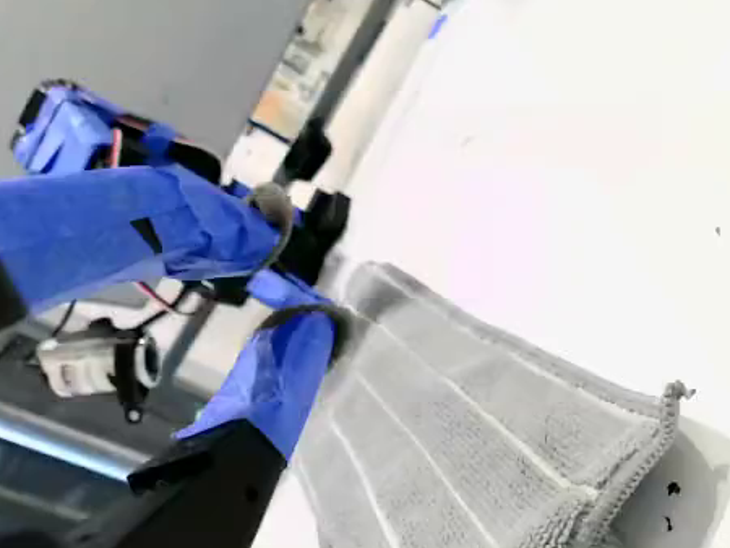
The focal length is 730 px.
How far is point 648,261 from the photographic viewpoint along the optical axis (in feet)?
0.799

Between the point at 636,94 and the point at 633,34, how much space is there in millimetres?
48

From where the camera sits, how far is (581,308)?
0.865 feet

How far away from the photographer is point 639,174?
10.76 inches

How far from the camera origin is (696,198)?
0.777 ft

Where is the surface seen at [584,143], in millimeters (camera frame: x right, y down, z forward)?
(99, -59, 325)

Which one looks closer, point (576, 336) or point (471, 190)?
point (576, 336)

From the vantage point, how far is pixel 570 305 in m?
0.271

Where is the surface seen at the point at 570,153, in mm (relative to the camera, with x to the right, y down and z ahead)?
(94, -56, 333)

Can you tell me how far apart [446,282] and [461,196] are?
0.070 meters

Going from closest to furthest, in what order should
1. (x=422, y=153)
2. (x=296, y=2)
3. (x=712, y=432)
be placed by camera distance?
(x=712, y=432) → (x=422, y=153) → (x=296, y=2)

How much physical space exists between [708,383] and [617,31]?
218mm

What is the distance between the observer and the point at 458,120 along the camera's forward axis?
0.506 meters

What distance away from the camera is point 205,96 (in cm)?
82.4

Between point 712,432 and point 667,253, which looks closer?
point 712,432

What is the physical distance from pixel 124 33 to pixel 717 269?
0.717 metres

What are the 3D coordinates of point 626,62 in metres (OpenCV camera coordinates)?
(0.119, -0.096, 0.327)

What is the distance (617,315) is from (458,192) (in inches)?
8.14

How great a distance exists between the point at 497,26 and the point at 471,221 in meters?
0.211

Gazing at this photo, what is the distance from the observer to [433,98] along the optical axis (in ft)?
1.943

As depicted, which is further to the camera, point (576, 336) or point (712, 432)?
point (576, 336)

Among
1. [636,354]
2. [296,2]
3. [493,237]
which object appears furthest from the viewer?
[296,2]

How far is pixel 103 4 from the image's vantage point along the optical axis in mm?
763
